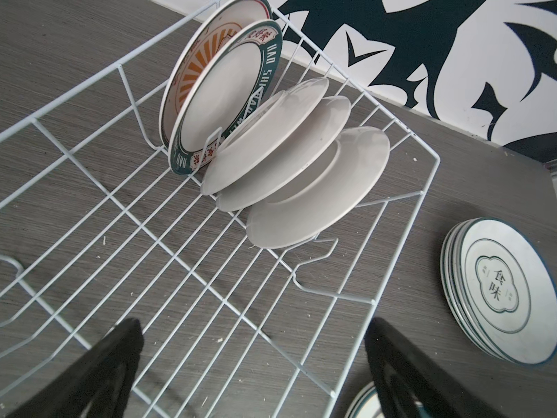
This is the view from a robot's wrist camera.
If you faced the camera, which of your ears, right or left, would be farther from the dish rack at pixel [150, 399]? left
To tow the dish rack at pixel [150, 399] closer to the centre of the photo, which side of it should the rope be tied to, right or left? right
